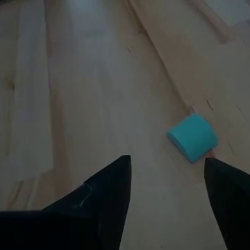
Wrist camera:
the light blue block at column 192, row 137 sideways distance from gripper ... 2.4 cm to the right
forward TCP travel left to the light blue block at column 192, row 137 ... 7.5 cm
